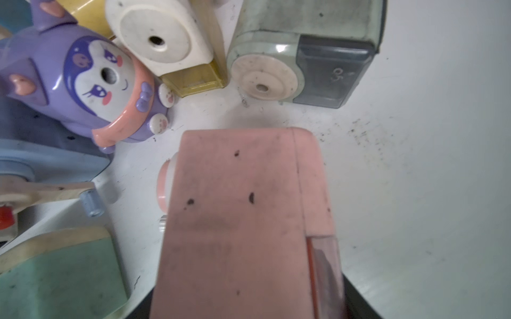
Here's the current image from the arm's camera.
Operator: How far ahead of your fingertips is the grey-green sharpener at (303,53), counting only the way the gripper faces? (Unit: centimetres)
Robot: 4.8 cm
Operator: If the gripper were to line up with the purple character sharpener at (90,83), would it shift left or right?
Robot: left
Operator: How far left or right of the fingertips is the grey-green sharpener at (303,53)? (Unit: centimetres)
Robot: right: 2.6 cm
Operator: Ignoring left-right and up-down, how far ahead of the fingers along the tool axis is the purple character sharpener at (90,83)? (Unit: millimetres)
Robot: 47 mm
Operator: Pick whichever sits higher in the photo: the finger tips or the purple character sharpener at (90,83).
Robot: the purple character sharpener at (90,83)
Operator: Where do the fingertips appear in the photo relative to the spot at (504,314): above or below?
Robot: above
